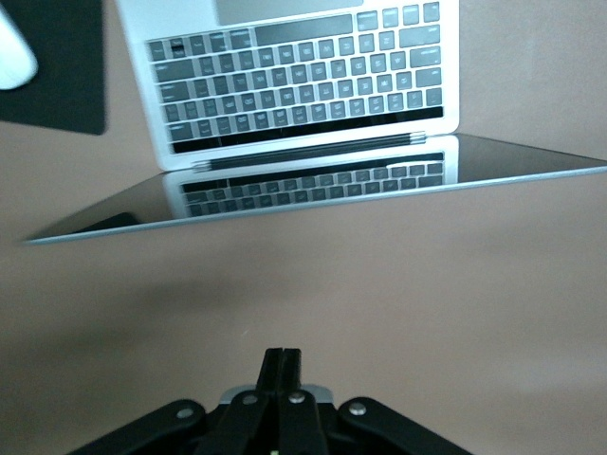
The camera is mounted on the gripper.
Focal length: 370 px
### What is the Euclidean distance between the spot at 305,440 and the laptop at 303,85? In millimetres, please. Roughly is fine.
322 mm

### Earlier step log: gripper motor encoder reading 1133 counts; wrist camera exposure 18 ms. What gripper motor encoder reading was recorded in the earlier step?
1133 counts.

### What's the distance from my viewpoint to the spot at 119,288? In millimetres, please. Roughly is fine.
420 mm

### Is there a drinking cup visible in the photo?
No, there is not.

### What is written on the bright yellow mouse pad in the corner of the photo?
The mouse pad is black rather than yellow, and no writing is visible on it.

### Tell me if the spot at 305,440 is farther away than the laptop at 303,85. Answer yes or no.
No

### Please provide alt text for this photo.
An open silver laptop with dark keys lies on a brown surface, with a black gripper in the foreground.

